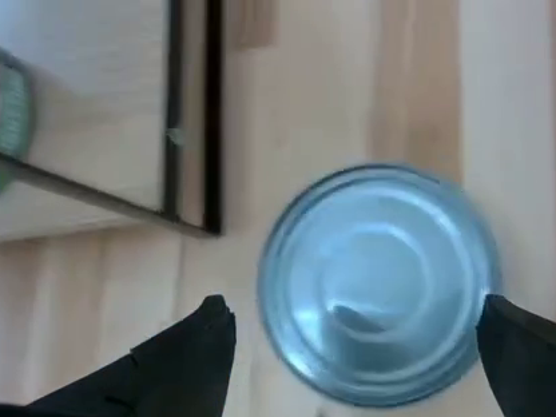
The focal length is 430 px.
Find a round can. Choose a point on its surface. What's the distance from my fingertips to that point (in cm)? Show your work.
Where the fingertips would meet: pixel (355, 320), depth ≈ 11.0 cm
Round can: pixel (357, 247), depth ≈ 18.4 cm
Forward = object depth - fingertip depth = 18.4 - 11.0 = 7.4 cm
Right of the fingertips ≈ 0.8 cm
Down from the fingertips ≈ -1.8 cm
Distance = √(forward² + right² + down²) = √(7.4² + 0.8² + (-1.8)²) = 7.7 cm
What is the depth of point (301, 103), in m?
0.20
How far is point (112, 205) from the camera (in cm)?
13.9
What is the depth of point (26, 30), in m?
0.19
